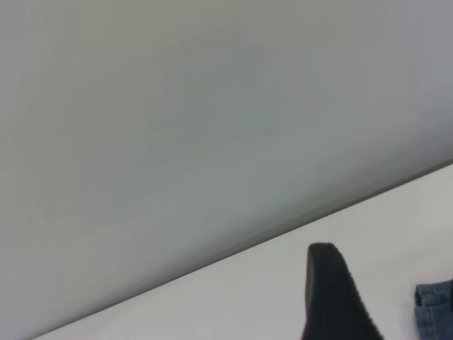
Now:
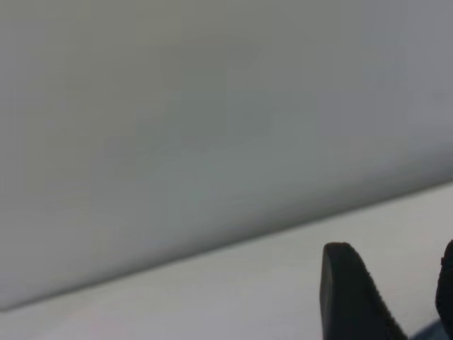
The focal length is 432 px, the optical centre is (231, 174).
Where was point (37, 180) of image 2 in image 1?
[22, 207]
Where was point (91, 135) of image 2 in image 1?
[68, 150]
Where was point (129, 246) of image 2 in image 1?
[139, 261]
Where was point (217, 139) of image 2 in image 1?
[212, 132]
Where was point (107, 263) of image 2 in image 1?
[119, 282]
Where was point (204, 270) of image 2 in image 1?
[224, 276]
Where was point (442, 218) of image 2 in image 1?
out of view
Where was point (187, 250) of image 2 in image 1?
[203, 256]
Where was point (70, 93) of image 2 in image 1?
[32, 108]
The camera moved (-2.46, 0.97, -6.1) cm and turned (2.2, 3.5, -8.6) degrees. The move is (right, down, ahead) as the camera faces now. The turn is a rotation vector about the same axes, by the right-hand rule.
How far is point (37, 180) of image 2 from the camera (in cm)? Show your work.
In image 1: (22, 207)
Lens distortion: small
With the camera's turn undone = (22, 207) rotated by (-2.2, -3.5, 8.6) degrees = (-16, 190)
Shift in x = -16 − 37 = -53 px
Pixels from centre = -16 − 231 = -247 px
Depth = (focal length × move right − pixels from centre × move ahead) ÷ shift = (432 × (-2.46) − (-247) × (-6.1)) ÷ (-53) = (-1062.72 − 1506.7) ÷ (-53) = -2569.42 ÷ (-53) = 48.5 cm
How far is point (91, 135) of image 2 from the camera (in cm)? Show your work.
In image 1: (68, 150)
Lens distortion: small
With the camera's turn undone = (68, 150) rotated by (-2.2, -3.5, 8.6) degrees = (42, 140)
Shift in x = 42 − 91 = -49 px
Pixels from centre = 42 − 231 = -189 px
Depth = (focal length × move right − pixels from centre × move ahead) ÷ shift = (432 × (-2.46) − (-189) × (-6.1)) ÷ (-49) = (-1062.72 − 1152.9) ÷ (-49) = -2215.62 ÷ (-49) = 45.2 cm
